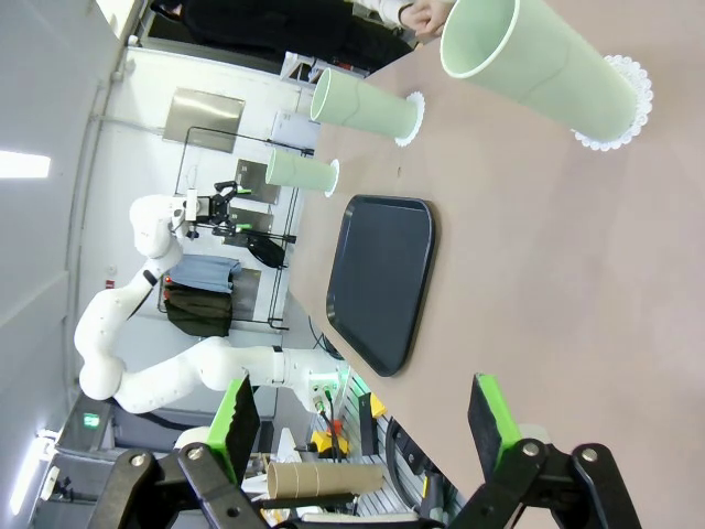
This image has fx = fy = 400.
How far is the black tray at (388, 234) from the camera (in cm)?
65.0
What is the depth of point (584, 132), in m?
0.285
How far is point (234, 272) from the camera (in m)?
4.229
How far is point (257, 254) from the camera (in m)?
4.182
